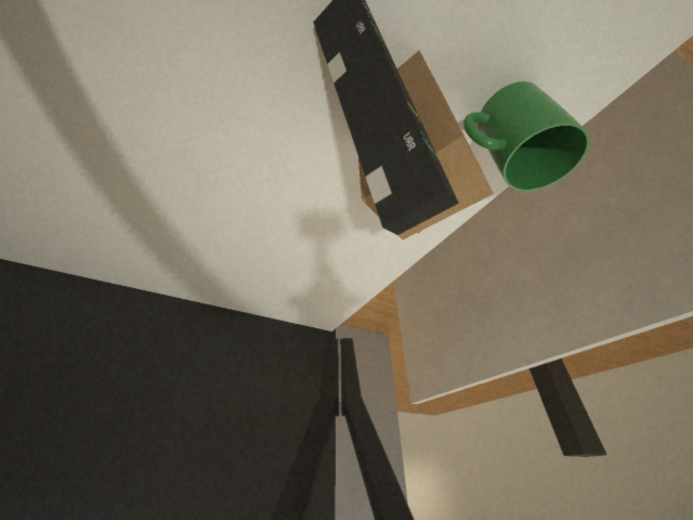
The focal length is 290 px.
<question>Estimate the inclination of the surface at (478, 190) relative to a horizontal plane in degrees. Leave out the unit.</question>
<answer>0</answer>
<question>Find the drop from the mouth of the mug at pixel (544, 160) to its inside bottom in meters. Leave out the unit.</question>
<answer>0.088</answer>
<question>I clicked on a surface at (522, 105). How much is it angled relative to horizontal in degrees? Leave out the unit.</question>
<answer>89</answer>
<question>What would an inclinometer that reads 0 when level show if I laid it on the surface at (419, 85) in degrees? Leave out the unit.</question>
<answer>90</answer>
